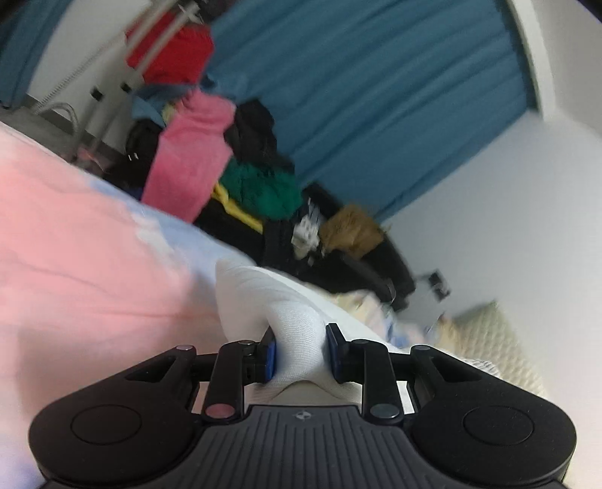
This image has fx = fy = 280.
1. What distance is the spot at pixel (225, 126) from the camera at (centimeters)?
113.2 cm or so.
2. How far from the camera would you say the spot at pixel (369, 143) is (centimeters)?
153.3 cm.
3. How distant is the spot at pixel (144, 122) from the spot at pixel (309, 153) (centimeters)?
It comes to 92.6 cm.
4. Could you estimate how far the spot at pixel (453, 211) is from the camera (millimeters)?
Looks like 1609 mm.
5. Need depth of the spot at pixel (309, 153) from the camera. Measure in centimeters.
About 154.4 cm from the camera.
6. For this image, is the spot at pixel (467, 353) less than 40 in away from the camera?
no
